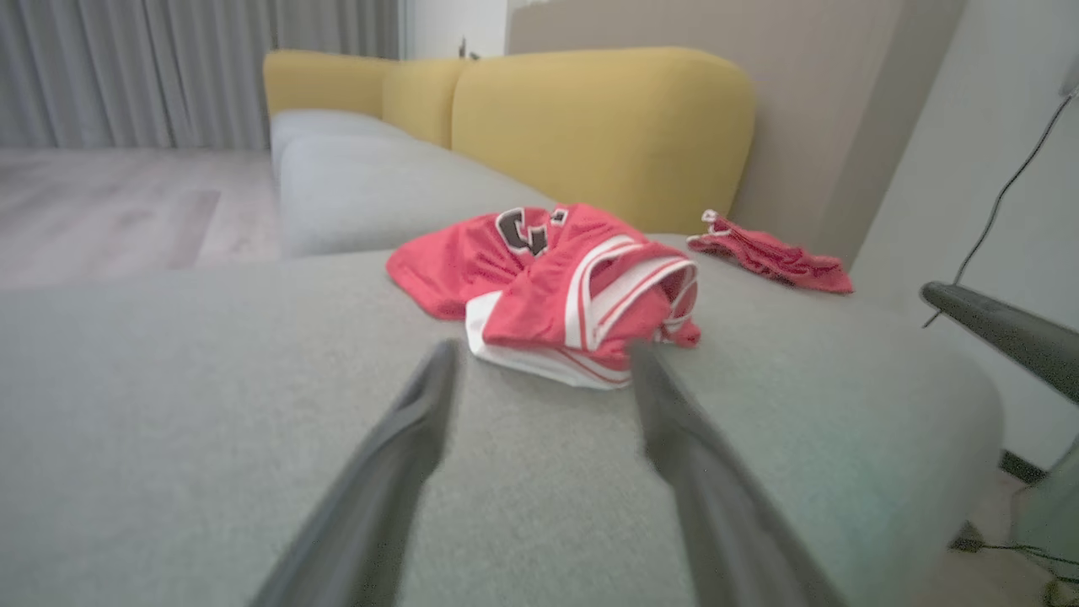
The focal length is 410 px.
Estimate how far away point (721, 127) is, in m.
0.822
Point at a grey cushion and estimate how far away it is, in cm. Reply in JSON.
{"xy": [200, 384], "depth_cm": 22.8}
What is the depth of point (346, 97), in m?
2.509
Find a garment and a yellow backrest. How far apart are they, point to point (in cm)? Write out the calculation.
Garment: pixel (560, 285), depth ≈ 26.2 cm
Yellow backrest: pixel (616, 127), depth ≈ 84.6 cm
Gap in the image plane ≈ 40.6 cm
Depth gap = 84.6 - 26.2 = 58.4 cm
Straight-line distance = √(gap in the image plane² + depth gap²) = √(40.6² + 58.4²) = 71.1 cm
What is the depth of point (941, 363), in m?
0.415
